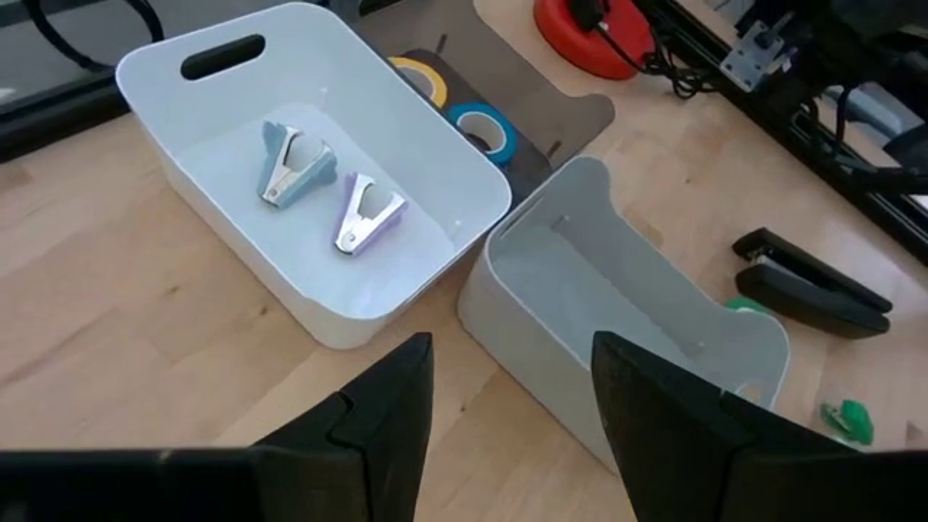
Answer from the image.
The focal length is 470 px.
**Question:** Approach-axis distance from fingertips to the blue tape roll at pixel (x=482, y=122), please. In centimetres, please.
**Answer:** 31.2 cm

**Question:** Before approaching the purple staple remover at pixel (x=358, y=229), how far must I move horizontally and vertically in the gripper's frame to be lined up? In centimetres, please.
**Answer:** Left 8.4 cm, down 2.9 cm

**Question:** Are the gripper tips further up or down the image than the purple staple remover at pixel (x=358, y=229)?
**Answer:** Down

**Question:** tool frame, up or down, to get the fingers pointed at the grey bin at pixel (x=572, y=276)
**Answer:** Down

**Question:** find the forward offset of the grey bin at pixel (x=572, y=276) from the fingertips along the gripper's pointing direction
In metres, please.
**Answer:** 0.255 m

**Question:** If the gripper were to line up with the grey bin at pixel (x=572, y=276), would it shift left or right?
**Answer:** Right

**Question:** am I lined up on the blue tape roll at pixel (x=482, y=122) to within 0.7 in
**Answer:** No

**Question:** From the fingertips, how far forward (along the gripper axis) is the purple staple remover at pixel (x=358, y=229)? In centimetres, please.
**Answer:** 20.6 cm

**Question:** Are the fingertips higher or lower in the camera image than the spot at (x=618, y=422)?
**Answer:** Higher

